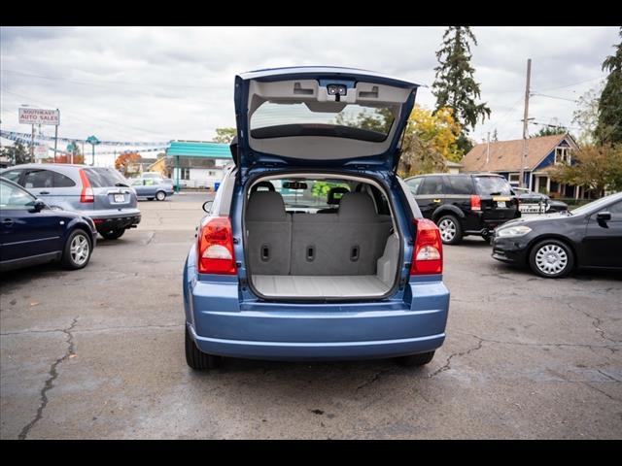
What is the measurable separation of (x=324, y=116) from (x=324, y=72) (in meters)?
0.59

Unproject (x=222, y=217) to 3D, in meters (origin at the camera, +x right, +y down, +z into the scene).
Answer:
(-0.60, -0.10, 3.15)

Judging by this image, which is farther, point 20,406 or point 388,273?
point 388,273

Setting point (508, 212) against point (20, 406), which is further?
point (508, 212)

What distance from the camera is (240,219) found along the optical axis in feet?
10.7

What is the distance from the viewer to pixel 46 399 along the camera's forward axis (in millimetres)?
3100

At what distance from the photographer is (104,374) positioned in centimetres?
351

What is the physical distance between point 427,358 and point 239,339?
1554 mm

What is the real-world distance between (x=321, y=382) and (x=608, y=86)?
43.2 meters

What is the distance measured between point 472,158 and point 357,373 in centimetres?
5595

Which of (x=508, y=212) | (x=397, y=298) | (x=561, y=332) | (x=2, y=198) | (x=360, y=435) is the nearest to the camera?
(x=360, y=435)

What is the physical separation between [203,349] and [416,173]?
31.0m

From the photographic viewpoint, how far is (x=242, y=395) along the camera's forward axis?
10.5 ft

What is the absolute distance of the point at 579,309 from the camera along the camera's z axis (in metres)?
5.57

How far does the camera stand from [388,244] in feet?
13.0

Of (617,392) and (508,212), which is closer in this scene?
(617,392)

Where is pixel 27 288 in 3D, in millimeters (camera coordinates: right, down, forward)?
(-3747, 739, 6141)

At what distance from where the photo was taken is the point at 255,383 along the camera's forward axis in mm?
3383

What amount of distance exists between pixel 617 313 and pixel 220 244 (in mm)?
4851

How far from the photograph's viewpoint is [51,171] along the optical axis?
9.19 metres

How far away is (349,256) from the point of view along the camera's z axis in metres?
4.21

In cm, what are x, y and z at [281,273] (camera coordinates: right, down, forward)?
(-26, 36, 412)

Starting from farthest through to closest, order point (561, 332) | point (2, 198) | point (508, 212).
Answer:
point (508, 212)
point (2, 198)
point (561, 332)
